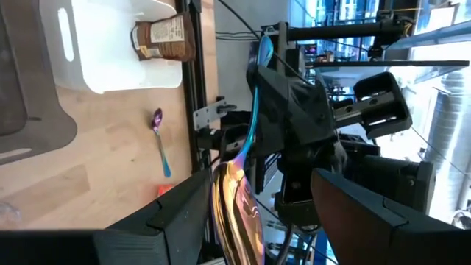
How far is the white bin at (x=111, y=66) from the end effector fingertips? Measure in millimetres. Number only.
387

